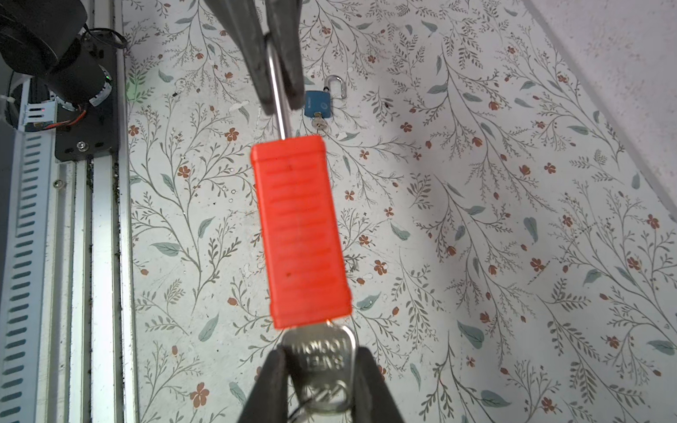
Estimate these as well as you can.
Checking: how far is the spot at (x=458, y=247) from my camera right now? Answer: Depth: 38.7 cm.
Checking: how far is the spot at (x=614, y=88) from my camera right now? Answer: Depth: 51.1 cm.
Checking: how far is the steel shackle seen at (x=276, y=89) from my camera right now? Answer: Depth: 9.0 cm.
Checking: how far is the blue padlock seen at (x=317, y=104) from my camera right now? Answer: Depth: 41.1 cm.
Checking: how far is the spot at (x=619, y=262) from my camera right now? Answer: Depth: 41.0 cm.
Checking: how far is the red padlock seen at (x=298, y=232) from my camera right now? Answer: Depth: 7.4 cm.
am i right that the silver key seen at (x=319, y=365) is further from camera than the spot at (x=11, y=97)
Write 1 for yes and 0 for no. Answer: 0
